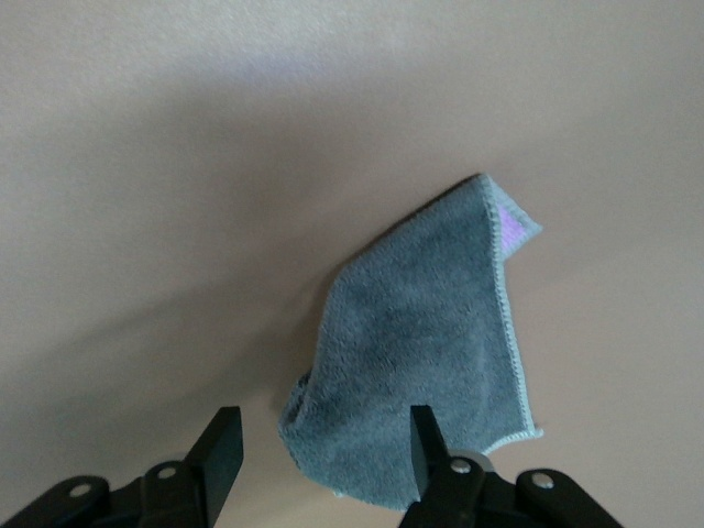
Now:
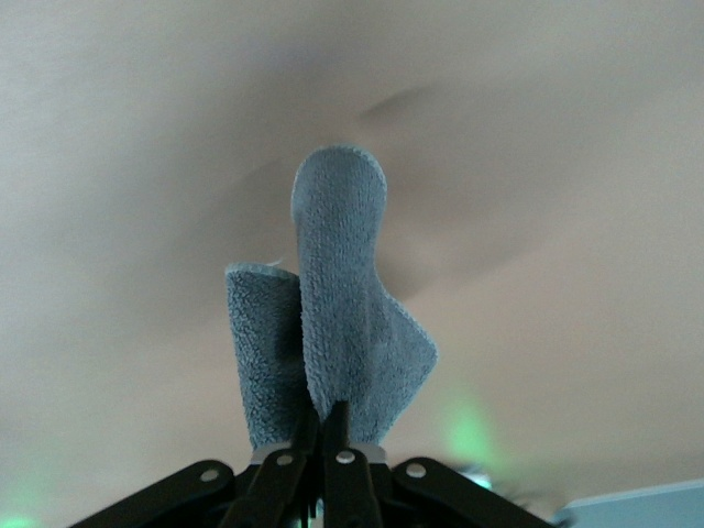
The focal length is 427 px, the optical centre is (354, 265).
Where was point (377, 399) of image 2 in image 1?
moved
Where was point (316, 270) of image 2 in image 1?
moved
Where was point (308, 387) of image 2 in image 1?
moved
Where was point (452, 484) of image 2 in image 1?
on the gripper
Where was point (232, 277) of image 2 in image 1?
moved
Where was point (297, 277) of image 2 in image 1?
moved
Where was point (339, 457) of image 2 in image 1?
on the gripper
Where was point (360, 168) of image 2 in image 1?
moved
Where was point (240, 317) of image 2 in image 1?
moved
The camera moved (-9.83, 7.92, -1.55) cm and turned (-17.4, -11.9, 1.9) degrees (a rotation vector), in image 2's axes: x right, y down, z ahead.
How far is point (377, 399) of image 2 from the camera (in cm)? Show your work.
Match in image 1: it moved, so can't triangulate
Depth ≈ 16.5 cm
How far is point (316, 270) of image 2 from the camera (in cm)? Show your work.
Match in image 1: it moved, so can't triangulate
Depth ≈ 16.8 cm
